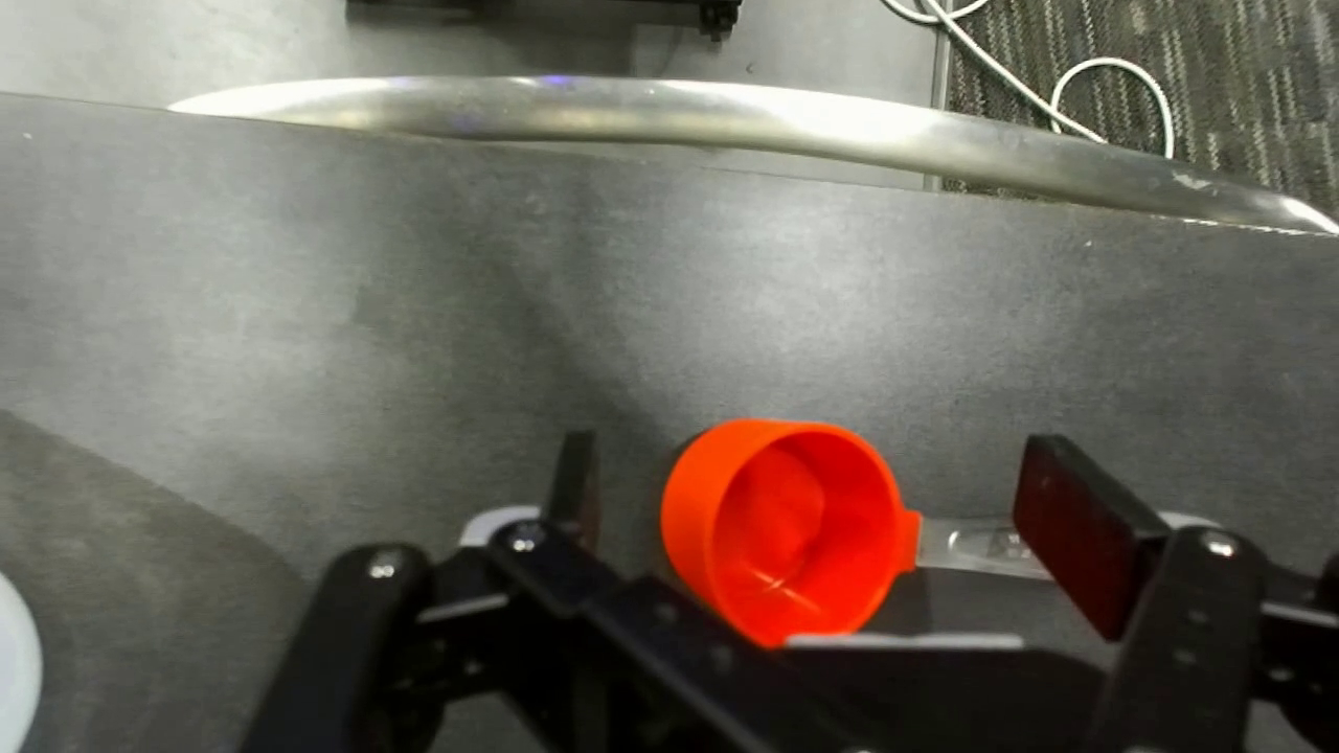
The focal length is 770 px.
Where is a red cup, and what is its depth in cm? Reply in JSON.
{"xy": [788, 524], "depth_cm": 21.4}
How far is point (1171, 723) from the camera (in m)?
0.072
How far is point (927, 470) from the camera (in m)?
0.221
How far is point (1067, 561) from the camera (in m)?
0.141
